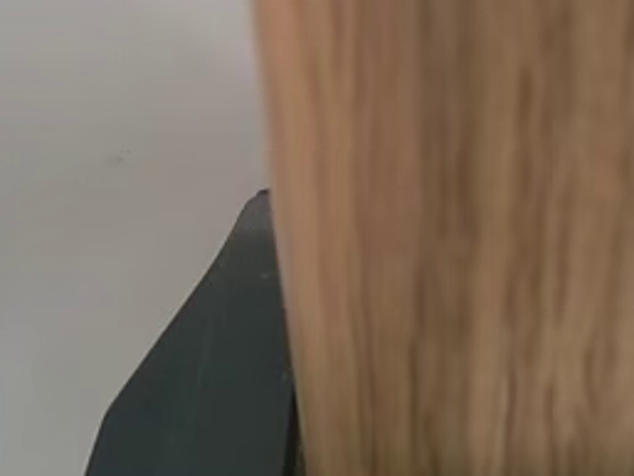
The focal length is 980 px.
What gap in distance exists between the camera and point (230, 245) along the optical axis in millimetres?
78

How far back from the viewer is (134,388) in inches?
2.72

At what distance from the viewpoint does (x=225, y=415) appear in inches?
2.61

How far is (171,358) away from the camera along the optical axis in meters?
0.071

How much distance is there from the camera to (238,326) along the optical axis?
0.072m

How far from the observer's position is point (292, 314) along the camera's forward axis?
0.058 meters
